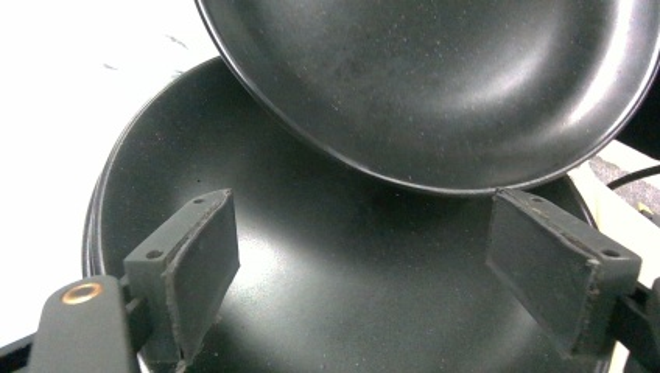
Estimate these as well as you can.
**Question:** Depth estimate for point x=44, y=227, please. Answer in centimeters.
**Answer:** Roughly 14.3 centimeters

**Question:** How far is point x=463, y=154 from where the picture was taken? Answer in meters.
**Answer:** Roughly 0.158 meters

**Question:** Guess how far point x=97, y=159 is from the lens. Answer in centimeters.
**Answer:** Roughly 16.7 centimeters

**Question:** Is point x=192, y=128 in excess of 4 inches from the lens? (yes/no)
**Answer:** Yes

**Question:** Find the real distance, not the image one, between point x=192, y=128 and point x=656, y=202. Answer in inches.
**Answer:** Roughly 71.1 inches

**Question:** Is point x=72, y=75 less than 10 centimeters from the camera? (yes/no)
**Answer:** No

